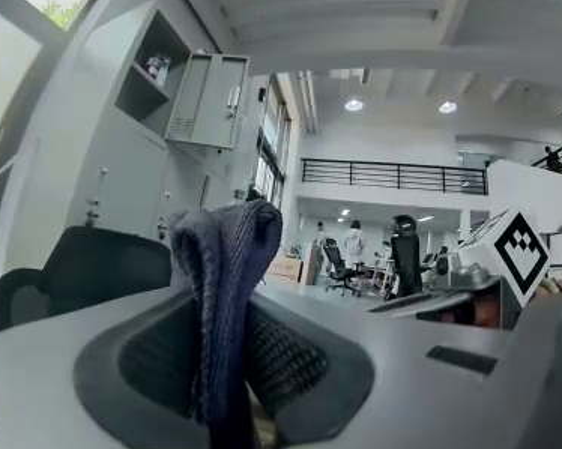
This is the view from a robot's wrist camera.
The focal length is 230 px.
(1) At what distance from the camera does the folded grey-blue cloth located at [226, 311] appear? No need to be exact. Say it as you would aloud.
Solution: Three inches.
(2) In terms of depth, which comes first from the camera: the chair located at [87, 271] or the spot at pixel [137, 183]?
Solution: The chair located at [87, 271].
(3) How far does the chair located at [87, 271] sit from the folded grey-blue cloth located at [226, 311]? No need to be exact. Say it as you would aloud.
Solution: Twenty-one inches.
(4) Pick the nearer of the spot at pixel [364, 14] and the spot at pixel [14, 224].
Solution: The spot at pixel [14, 224].
(5) Tell me if the spot at pixel [96, 36] is farther away than the spot at pixel [302, 42].
Solution: Nope.
(6) Does the spot at pixel [206, 21] fall at a range of less than 40 inches from the camera?
Solution: Nope.
(7) Taking depth into account, what's the distance between the spot at pixel [286, 50] and the spot at pixel [96, 36]? No need to be exact. Say it as you would aloud.
Solution: Sixty-five inches.
(8) the depth at the spot at pixel [286, 50]? No need to be exact. Say it as you would aloud.
Solution: Sixty-seven inches.
